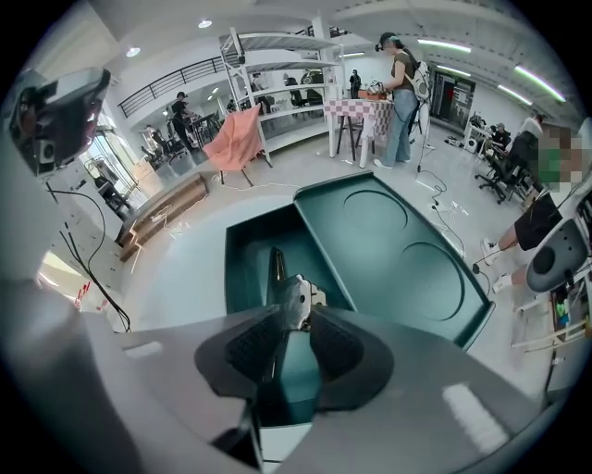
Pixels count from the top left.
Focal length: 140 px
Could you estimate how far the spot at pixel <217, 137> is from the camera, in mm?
1491 mm.
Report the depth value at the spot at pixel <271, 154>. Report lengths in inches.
87.6 in.
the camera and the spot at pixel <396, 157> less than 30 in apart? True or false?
False.
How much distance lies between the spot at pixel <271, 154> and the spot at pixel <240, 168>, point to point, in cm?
92.9 cm.
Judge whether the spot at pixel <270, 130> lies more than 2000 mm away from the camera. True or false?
True.
